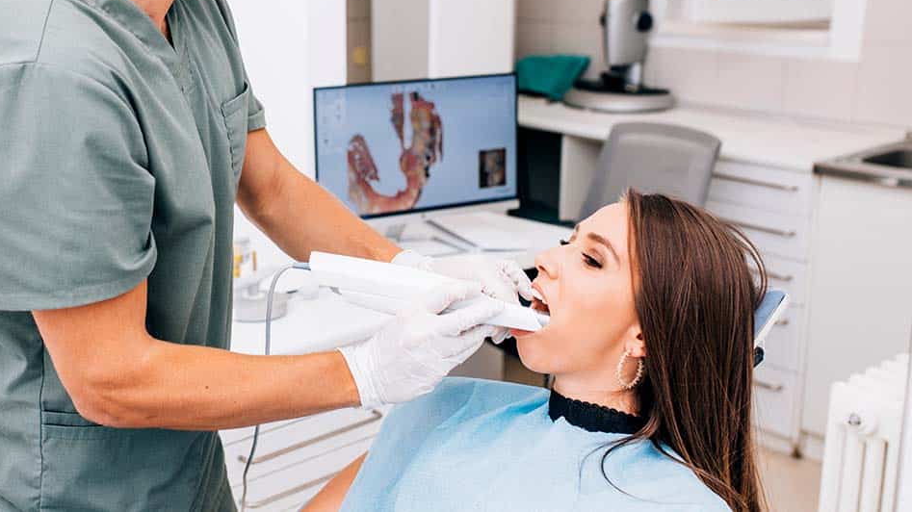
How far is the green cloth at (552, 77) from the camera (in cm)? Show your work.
Opposite edges: (515, 66), (588, 66)
Physical size ≈ 26.2 cm
Size in pixels = 588 - 515 = 73 px
Focal length ≈ 1040 px
Depth = focal length * physical size / size in pixels = 1040 * 26.2 / 73 = 373.3 cm
